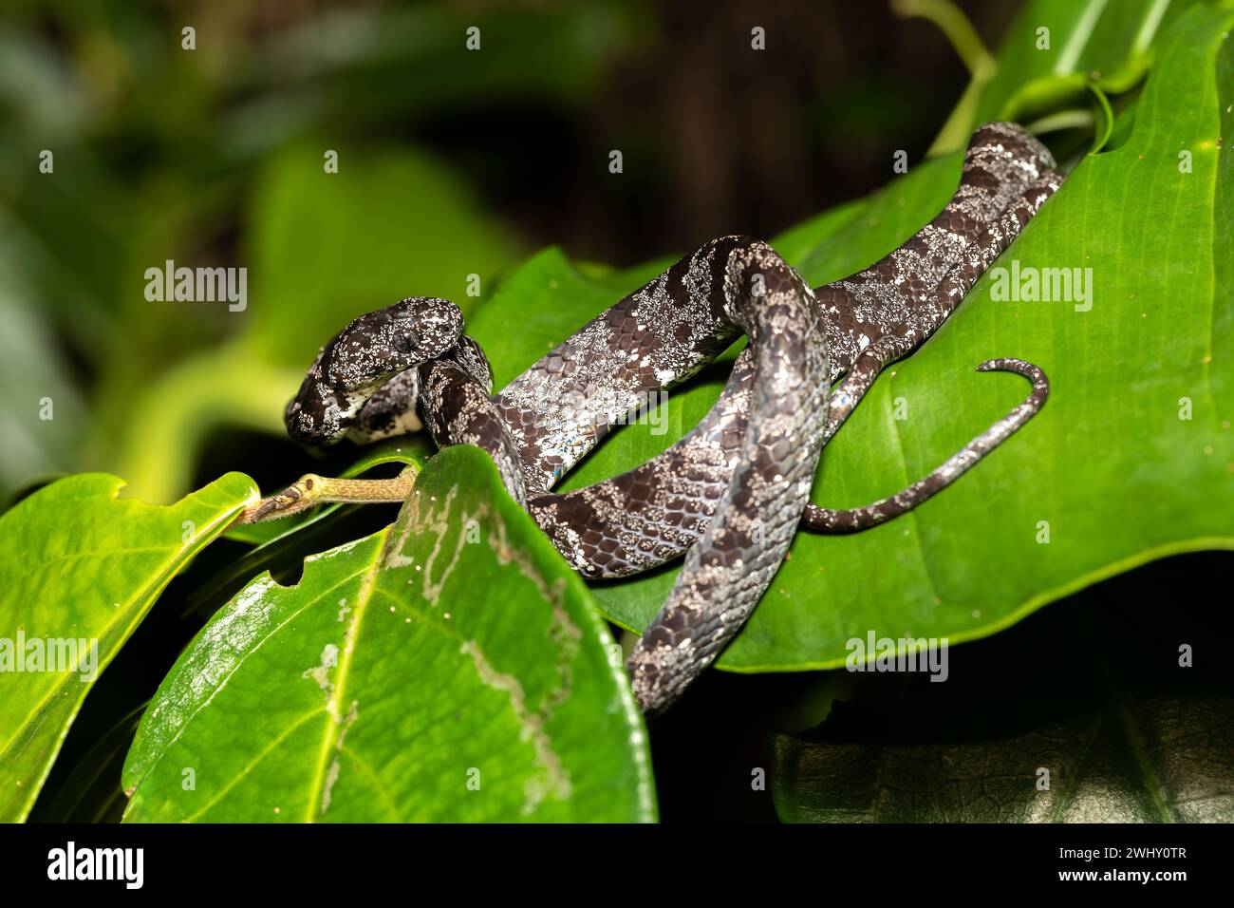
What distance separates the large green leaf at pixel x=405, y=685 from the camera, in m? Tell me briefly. About 0.142m.
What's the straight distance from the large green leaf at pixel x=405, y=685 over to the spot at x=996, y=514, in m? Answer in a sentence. I get 0.066m.
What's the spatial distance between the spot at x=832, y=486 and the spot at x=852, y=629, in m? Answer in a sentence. It's about 0.021m.
